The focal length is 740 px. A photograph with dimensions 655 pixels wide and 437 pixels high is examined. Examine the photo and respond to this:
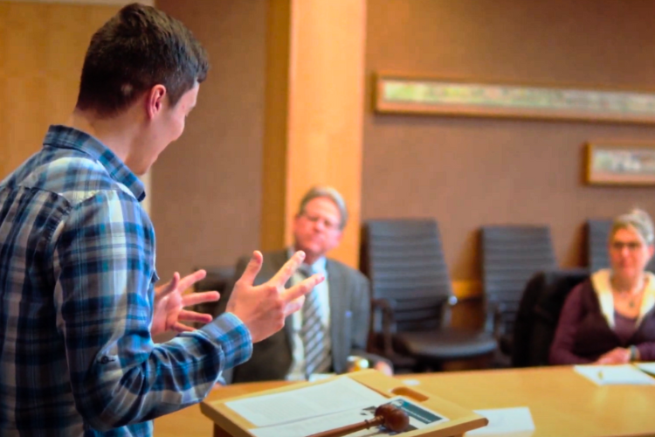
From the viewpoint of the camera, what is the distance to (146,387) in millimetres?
954

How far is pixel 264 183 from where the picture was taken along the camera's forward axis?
3.96 metres

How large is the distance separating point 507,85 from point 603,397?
297 centimetres

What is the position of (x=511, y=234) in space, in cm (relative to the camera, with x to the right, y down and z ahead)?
(117, 10, 471)

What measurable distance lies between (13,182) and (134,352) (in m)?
0.31

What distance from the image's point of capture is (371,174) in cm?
461

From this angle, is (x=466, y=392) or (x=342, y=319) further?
(x=342, y=319)

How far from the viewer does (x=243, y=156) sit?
181 inches

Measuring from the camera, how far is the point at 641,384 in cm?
228

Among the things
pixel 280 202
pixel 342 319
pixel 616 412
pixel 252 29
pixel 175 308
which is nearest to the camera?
pixel 175 308

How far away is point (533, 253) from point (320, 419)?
11.6 ft

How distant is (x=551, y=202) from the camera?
16.3 ft

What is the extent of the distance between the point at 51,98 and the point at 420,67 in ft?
7.15

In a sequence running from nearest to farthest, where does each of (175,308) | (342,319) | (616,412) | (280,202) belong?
(175,308) → (616,412) → (342,319) → (280,202)

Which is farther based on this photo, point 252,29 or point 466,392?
point 252,29

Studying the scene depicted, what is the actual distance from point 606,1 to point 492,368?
256cm

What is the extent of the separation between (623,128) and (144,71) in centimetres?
467

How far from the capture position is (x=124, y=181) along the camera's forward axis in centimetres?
106

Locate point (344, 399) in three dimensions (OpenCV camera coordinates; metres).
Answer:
(0.04, 0.38, 1.57)

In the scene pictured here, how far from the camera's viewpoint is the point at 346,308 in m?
2.67

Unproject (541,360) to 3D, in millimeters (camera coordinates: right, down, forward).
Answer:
(871, 579, 3018)

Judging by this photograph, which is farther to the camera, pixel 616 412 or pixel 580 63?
pixel 580 63

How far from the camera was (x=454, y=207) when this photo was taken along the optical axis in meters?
4.76
